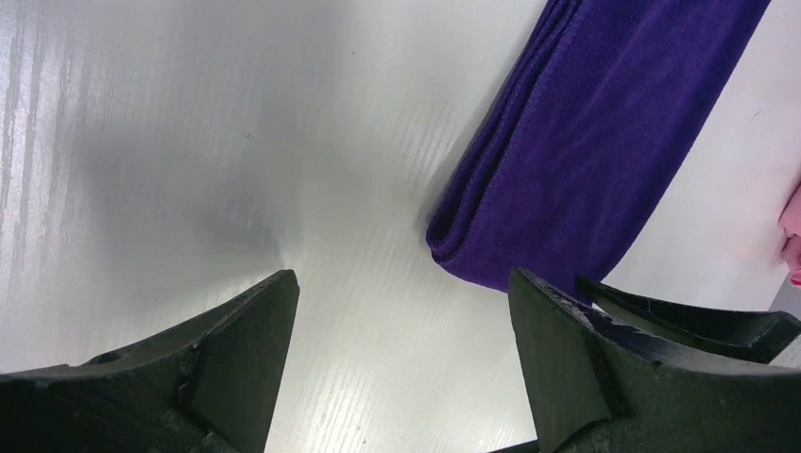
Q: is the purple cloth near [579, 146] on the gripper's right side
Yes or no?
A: Yes
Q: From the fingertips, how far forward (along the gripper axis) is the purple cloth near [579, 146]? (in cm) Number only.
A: 9.1
